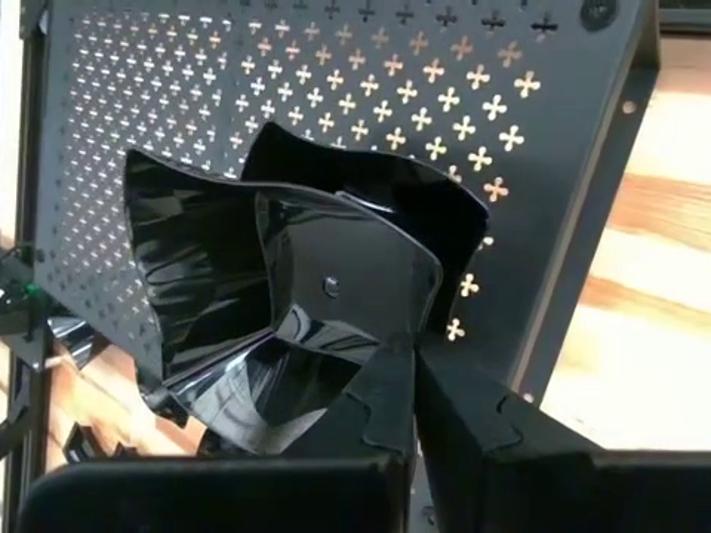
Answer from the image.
[INFO] the point at column 680, row 305 z distance from camera: 0.235 m.
[INFO] the plate at column 283, row 274 range from camera: 0.149 m.
[INFO] how much farther the point at column 37, row 301 is than the point at column 422, row 73: 0.428 m.
